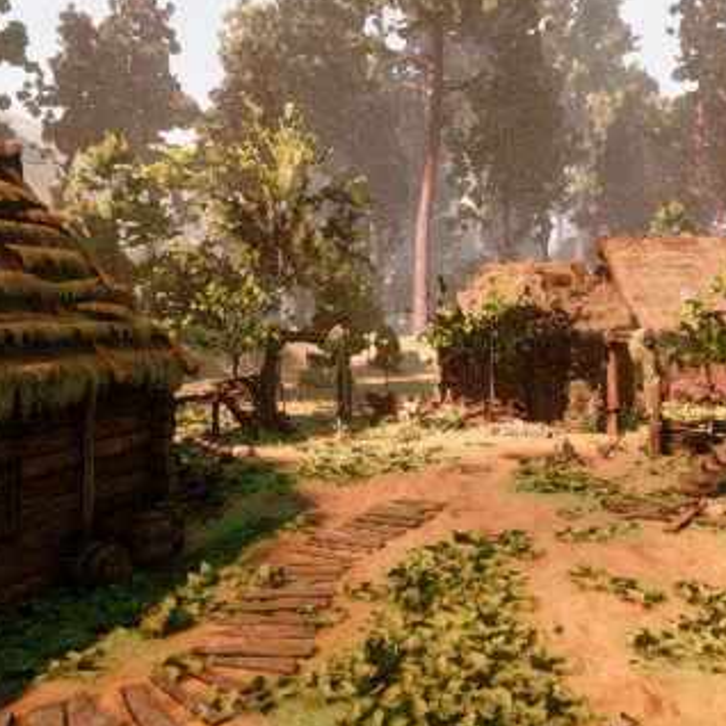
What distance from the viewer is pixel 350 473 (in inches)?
757

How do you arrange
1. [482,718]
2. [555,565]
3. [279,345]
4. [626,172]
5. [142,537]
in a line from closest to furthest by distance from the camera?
[482,718] → [555,565] → [142,537] → [279,345] → [626,172]

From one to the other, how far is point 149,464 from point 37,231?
497cm

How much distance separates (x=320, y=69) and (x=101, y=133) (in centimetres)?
2044

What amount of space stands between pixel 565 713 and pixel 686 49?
76659mm

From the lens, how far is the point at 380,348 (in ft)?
140

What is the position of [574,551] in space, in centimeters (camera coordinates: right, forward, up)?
(390, 1331, -339)

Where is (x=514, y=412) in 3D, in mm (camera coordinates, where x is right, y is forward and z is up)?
(5647, 26485, -1735)

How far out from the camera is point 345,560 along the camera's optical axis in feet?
45.0

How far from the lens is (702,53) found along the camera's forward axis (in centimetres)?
6658

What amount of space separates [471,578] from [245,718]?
4.45 metres

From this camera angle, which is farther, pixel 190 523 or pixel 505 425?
pixel 505 425

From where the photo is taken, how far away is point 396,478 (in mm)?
18372

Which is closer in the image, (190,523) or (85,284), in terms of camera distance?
(85,284)

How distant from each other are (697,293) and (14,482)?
96.5 ft

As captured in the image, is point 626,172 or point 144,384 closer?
point 144,384

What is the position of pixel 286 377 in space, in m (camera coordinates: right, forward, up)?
(-4.55, 49.72, -0.71)

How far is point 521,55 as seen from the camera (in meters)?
65.1

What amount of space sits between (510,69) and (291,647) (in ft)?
210

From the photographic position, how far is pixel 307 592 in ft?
40.0

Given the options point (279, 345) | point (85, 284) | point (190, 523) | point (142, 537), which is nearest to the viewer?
point (142, 537)

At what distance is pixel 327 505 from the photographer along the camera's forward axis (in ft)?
57.3

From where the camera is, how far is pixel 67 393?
12835mm
